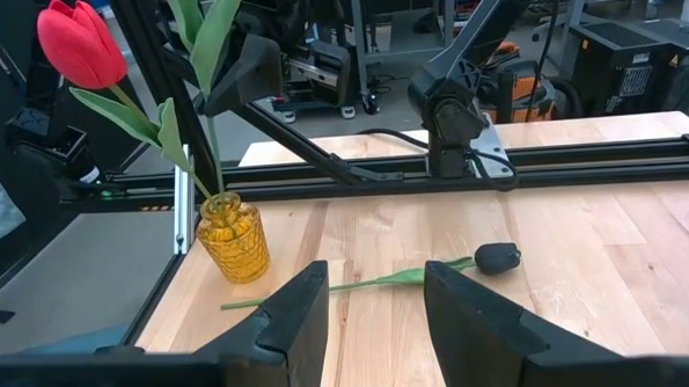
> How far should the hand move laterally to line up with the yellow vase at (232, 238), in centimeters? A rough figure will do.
left: 13 centimeters
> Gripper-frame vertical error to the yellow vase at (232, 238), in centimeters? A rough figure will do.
down: 12 centimeters
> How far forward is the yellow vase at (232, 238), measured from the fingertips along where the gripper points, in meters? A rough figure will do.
approximately 0.28 meters
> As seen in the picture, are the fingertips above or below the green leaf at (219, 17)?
below
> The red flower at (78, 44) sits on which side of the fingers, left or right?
left
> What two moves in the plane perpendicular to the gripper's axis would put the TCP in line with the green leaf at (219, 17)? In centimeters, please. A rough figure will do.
left: 10 centimeters; up: 9 centimeters
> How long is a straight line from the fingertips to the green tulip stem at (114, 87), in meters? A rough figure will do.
approximately 0.22 meters
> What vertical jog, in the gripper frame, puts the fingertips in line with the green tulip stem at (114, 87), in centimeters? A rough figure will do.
up: 5 centimeters
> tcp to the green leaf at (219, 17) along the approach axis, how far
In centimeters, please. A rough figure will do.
approximately 21 centimeters
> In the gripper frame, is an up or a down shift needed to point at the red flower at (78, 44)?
up
